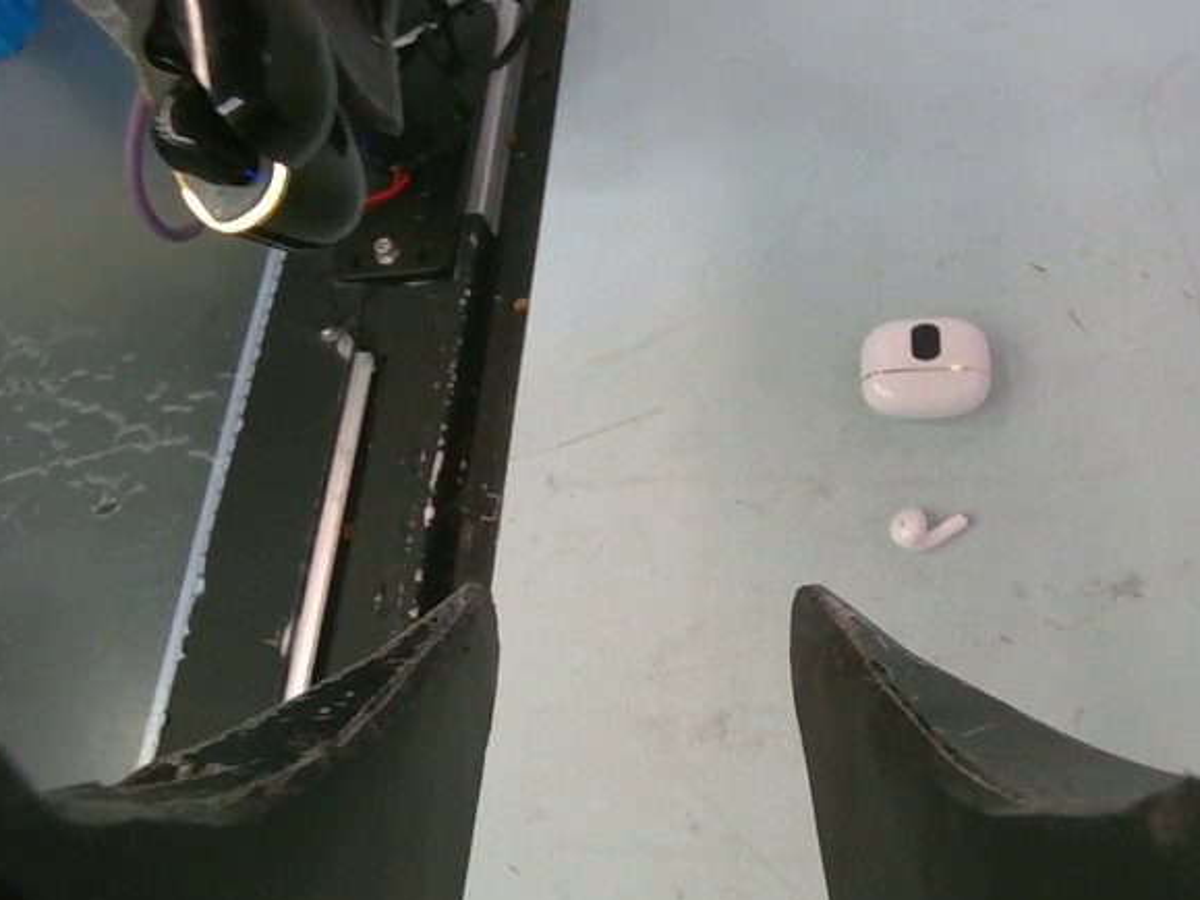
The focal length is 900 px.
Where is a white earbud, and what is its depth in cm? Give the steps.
Pixel: (927, 531)
Opposite edges: (889, 528), (957, 534)
Size in the image = sqrt((957 - 889)^2 + (534 - 528)^2) = 68 px
Actual size ≈ 2.8 cm
Distance = focal length * actual size / size in the image = 900 * 2.8 / 68 = 37.1 cm
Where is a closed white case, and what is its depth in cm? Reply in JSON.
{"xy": [923, 368], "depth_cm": 37.5}
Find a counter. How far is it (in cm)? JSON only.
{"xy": [1002, 166], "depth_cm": 43.2}
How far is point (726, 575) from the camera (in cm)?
38.5
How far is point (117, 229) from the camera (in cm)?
55.1
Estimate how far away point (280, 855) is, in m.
0.064
